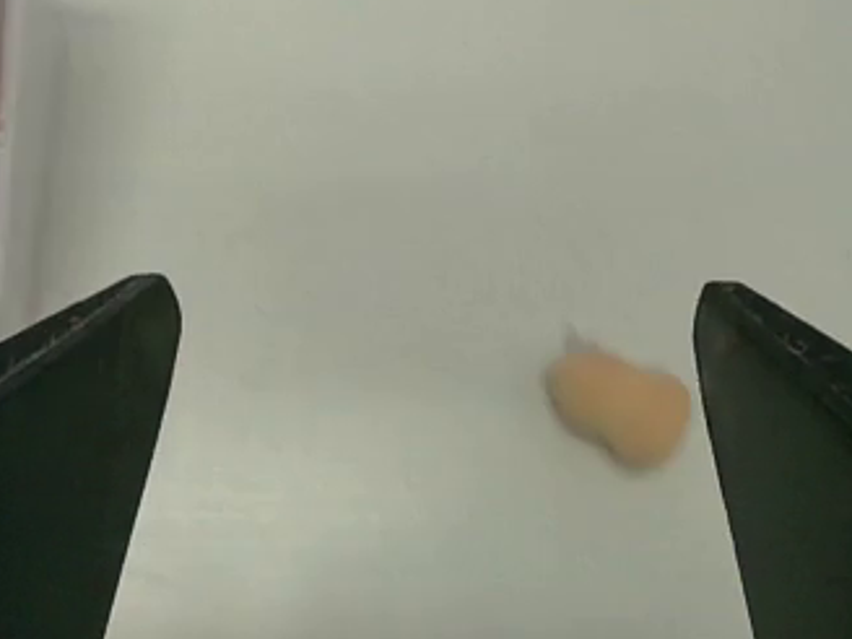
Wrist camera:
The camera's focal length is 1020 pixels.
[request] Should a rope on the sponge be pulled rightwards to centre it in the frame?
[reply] No
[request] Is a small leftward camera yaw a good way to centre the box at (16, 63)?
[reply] Yes
